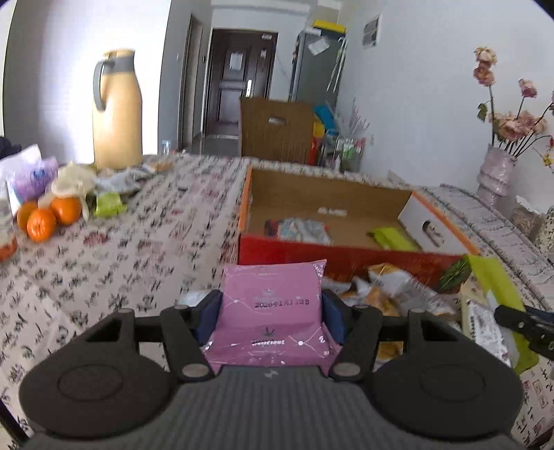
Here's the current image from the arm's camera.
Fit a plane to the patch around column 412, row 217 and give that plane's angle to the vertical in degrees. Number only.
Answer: 12
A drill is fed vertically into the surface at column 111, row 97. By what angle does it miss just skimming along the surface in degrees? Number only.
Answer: 9
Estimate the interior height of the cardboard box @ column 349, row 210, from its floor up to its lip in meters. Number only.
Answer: 0.067
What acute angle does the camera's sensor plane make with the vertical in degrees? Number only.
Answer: 29
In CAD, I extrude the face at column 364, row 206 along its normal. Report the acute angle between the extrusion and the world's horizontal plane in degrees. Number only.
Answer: 1
